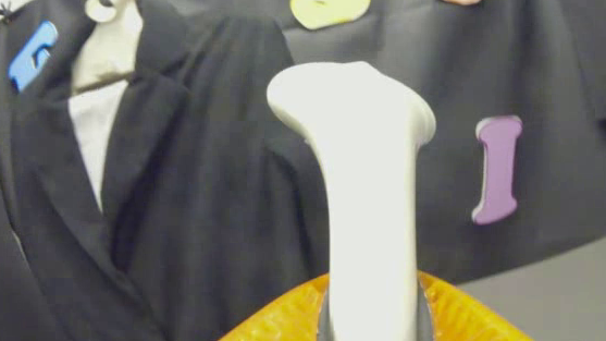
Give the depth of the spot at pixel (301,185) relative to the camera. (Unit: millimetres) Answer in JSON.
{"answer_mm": 346}
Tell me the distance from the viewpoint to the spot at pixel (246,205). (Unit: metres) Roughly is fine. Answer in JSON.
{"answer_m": 0.33}
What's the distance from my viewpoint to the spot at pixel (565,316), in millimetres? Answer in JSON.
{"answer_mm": 325}
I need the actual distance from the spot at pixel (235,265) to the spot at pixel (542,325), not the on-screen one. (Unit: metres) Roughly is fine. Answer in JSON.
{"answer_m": 0.38}
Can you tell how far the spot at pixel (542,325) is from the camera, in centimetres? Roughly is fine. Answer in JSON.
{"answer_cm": 33}
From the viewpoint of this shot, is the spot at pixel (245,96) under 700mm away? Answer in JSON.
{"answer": true}
